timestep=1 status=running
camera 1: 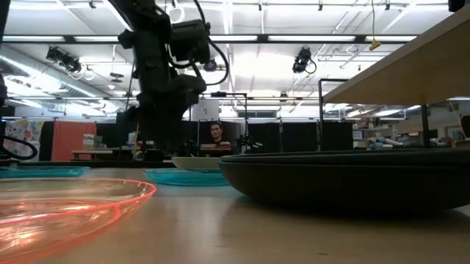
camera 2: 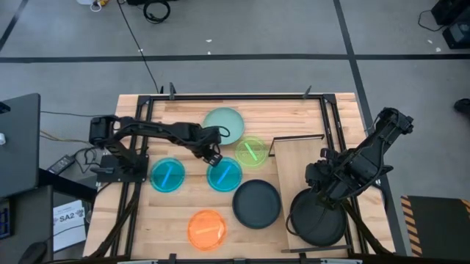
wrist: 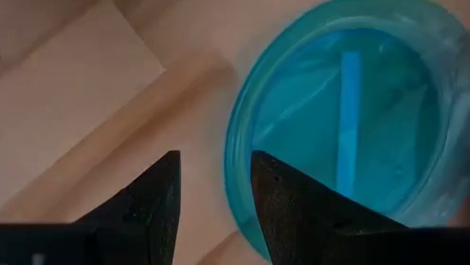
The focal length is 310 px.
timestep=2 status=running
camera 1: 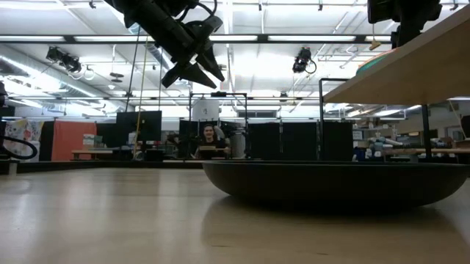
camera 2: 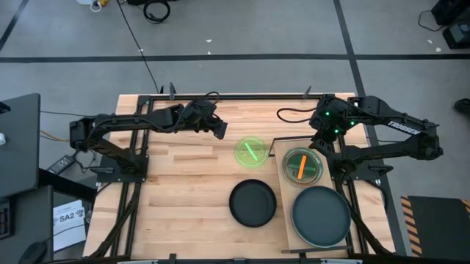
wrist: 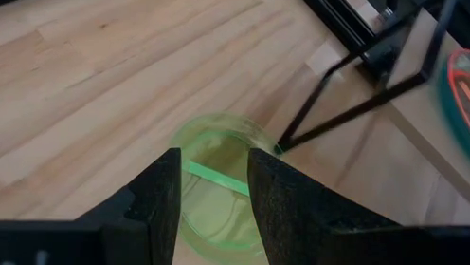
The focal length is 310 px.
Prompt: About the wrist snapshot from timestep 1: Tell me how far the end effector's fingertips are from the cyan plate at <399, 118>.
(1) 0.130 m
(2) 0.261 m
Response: 1

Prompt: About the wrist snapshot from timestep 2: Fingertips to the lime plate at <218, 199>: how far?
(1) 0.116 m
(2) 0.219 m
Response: 2

